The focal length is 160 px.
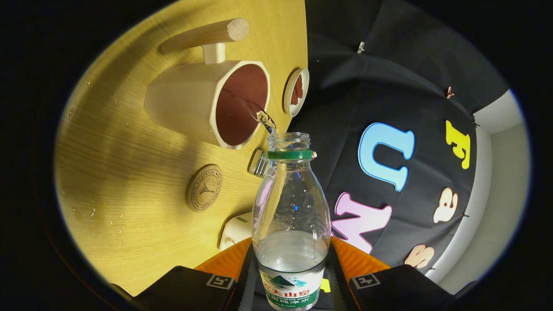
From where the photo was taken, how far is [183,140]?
20.7 centimetres

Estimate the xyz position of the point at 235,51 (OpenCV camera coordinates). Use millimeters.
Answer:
(-73, -202, 218)

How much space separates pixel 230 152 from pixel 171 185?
15.8 cm

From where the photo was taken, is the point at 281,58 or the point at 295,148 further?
the point at 281,58

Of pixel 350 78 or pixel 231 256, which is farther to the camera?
pixel 350 78

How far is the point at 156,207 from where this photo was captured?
17.6 centimetres

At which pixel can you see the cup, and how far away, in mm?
(209, 104), 80 mm

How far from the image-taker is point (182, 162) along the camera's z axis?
0.710ft

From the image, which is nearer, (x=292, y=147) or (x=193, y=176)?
(x=292, y=147)

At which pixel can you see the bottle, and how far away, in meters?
(291, 219), 0.095 meters

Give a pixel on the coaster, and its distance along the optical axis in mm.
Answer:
[204,187], 271 mm

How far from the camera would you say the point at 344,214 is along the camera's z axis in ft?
2.062

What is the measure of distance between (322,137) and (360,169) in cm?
23.3

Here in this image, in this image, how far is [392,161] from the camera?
625mm

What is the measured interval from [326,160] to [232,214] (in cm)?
46.2

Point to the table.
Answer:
(119, 148)

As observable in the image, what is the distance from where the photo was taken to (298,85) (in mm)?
543

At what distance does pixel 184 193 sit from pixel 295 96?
0.505m

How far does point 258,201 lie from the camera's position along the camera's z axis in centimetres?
10.7

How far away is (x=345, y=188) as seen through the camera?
649mm

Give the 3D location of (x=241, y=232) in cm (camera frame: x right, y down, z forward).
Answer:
(-8.9, 20.8, 34.6)
